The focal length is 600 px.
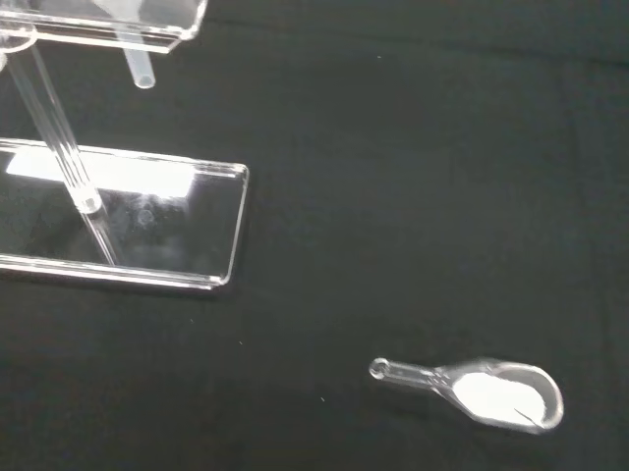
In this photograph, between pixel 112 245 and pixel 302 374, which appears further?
pixel 112 245

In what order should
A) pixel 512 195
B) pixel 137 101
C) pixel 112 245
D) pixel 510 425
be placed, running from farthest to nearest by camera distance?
pixel 137 101 → pixel 512 195 → pixel 112 245 → pixel 510 425

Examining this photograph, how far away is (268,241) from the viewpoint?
1.317 ft

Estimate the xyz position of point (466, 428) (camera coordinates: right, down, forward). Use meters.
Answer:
(0.084, 0.109, 0.342)

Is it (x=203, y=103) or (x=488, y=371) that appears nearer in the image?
(x=488, y=371)

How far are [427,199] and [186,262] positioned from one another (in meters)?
0.17

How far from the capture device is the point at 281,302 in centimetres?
37.7

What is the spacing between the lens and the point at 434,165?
44.6 cm

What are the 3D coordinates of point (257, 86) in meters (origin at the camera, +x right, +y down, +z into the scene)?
(-0.047, -0.120, 0.479)

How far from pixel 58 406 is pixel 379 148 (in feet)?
0.90

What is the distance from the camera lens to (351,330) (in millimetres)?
370

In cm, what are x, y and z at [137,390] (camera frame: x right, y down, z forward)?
(-10.2, 8.7, 34.3)

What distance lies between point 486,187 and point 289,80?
17.8 centimetres

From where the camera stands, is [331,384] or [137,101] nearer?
[331,384]

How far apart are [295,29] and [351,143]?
0.441ft

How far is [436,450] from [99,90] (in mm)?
355

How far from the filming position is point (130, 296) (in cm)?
37.4

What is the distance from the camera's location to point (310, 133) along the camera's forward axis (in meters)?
0.46

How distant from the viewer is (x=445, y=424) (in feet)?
1.12

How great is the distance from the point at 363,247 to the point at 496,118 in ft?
0.55

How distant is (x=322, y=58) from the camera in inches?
19.77

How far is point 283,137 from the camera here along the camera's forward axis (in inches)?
17.80

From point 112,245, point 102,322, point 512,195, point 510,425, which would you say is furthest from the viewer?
point 512,195
